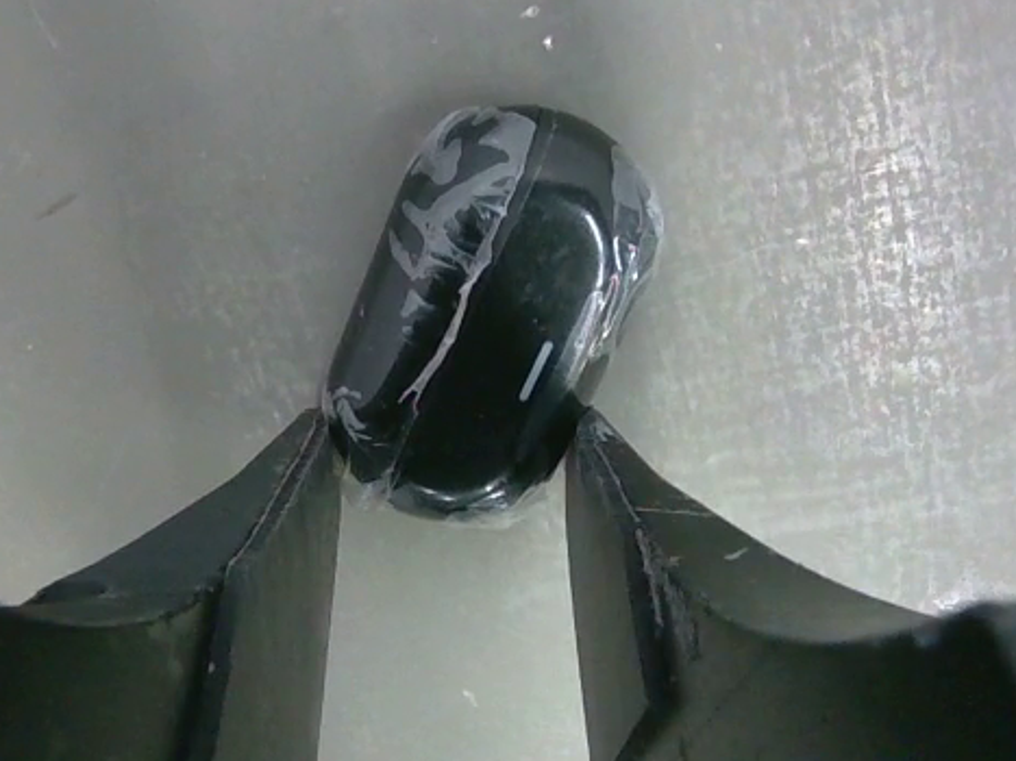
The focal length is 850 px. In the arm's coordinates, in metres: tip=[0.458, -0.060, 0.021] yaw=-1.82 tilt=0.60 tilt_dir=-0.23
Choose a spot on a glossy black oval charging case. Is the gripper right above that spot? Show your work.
Glossy black oval charging case: pixel (492, 312)
Where the gripper would land: (453, 432)
Offset right in the image ≈ 0.006 m
Offset up in the image ≈ 0.028 m
Image right, in the arm's axes = (cos(yaw), sin(yaw)) = (cos(-1.82), sin(-1.82)) = (-0.247, -0.969)
Image up, in the arm's axes = (-sin(yaw), cos(yaw)) = (0.969, -0.247)
Move = offset right × image right + offset up × image up = 0.006 × (-0.247, -0.969) + 0.028 × (0.969, -0.247) = (0.026, -0.013) m
Target = tip + move = (0.458, -0.060) + (0.026, -0.013) = (0.484, -0.073) m
Distance to move = √(0.026² + (-0.013)²) = 0.029 m
Lined up (within 0.02 m)? 0.029 ≥ 0.02, so no
